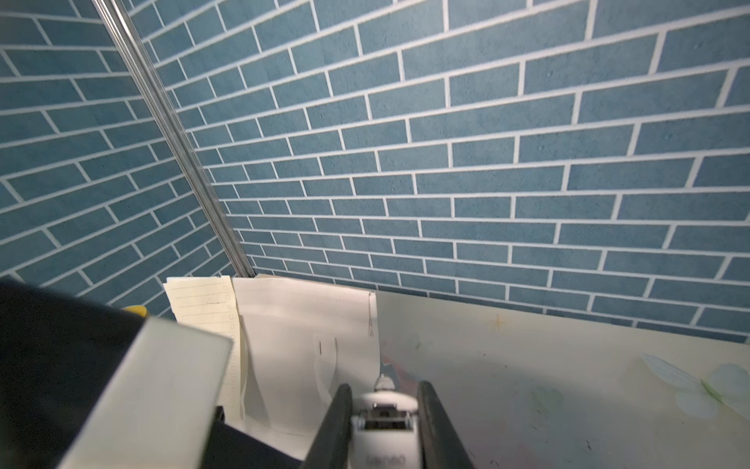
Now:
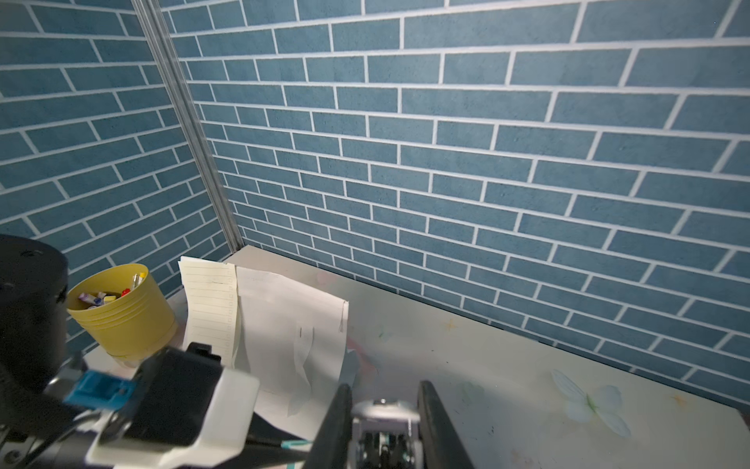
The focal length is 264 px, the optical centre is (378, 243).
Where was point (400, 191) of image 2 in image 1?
[415, 175]
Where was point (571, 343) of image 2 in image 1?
[656, 319]
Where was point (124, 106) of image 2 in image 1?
[113, 144]
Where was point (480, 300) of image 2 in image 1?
[529, 286]
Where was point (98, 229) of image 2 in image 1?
[96, 276]
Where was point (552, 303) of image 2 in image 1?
[624, 270]
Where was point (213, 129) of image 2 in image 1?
[208, 156]
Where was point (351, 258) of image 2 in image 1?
[370, 266]
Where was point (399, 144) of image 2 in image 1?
[406, 119]
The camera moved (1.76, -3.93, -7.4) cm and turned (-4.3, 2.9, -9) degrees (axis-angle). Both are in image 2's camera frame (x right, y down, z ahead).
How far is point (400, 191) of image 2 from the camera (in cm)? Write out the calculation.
Match in image 1: (415, 175)
Lens distortion: small
Without the rotation = (415, 175) rotated by (4.3, -2.9, 9) degrees = (414, 160)
Parallax in y = 160 - 191 = -31 px
Pixels from centre = 160 - 243 = -83 px
Depth = (focal length * move down - pixels from centre * move ahead) / parallax = (264 * (-3.93) - (-83) * (-7.4)) / (-31) = (-1037.52 - 614.2) / (-31) = -1651.72 / (-31) = 53.3 cm
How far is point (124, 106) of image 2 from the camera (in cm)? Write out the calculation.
Match in image 1: (113, 144)
Lens distortion: small, but non-square pixels can throw off triangulation
Estimated depth ≈ 56.8 cm
